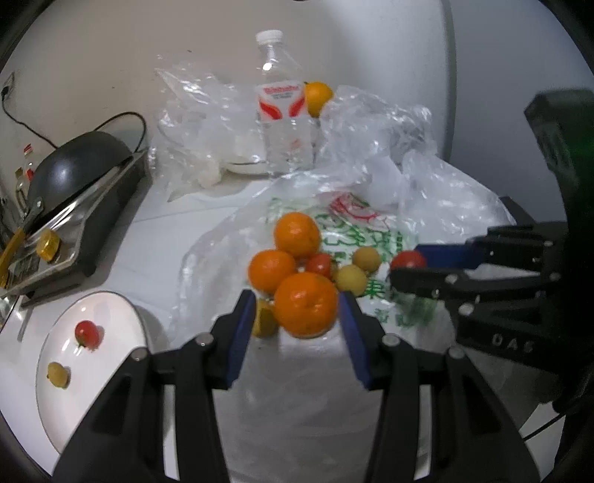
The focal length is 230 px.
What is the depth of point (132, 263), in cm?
23.9
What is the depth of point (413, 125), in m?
0.202
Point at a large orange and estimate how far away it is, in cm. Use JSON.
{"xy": [306, 299], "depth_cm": 13.7}
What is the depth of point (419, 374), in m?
0.063
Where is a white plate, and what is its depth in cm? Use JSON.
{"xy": [122, 314], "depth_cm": 15.0}
